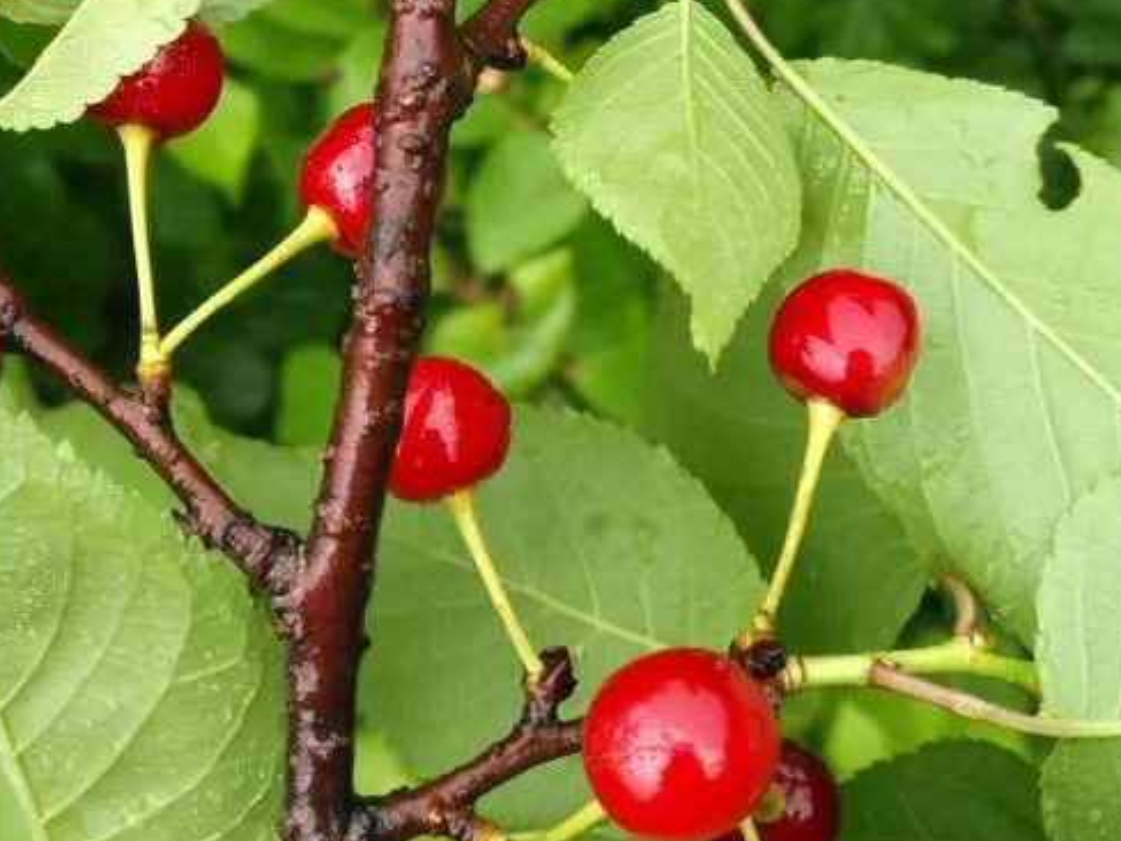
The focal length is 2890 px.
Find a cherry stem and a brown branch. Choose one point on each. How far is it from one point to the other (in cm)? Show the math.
Cherry stem: pixel (143, 242), depth ≈ 19.5 cm
Brown branch: pixel (90, 380), depth ≈ 19.1 cm
Gap across the image ≈ 0.9 cm
Depth gap = 19.5 - 19.1 = 0.4 cm
Straight-line distance = √(gap across the image² + depth gap²) = √(0.9² + 0.4²) = 1.0 cm
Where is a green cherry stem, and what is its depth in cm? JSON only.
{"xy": [798, 508], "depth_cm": 19.6}
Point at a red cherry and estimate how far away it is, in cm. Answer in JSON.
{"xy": [678, 745], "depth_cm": 18.0}
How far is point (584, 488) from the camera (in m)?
0.225
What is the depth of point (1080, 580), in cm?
19.5
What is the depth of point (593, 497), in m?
0.225
